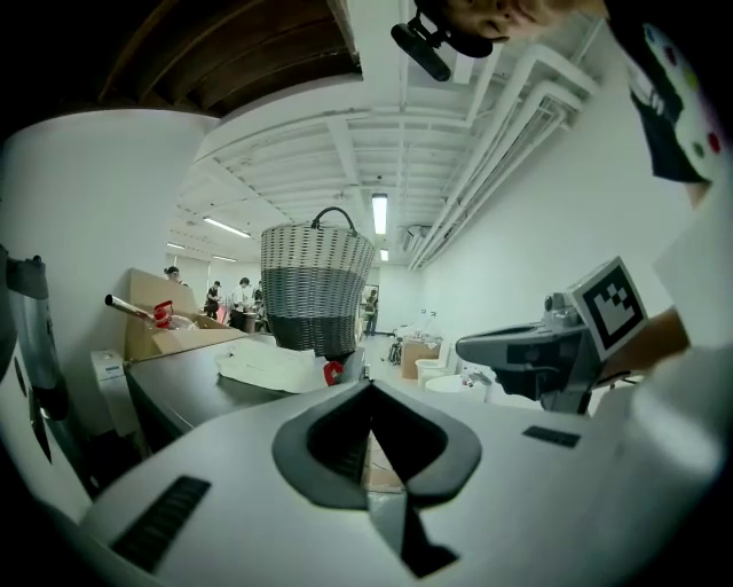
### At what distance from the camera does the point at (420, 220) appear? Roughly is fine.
About 312cm from the camera.

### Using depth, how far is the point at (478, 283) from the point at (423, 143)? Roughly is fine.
Roughly 180cm in a straight line.

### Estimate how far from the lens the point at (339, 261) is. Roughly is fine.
Somewhere near 52cm.

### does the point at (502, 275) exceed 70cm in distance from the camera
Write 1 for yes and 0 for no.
1

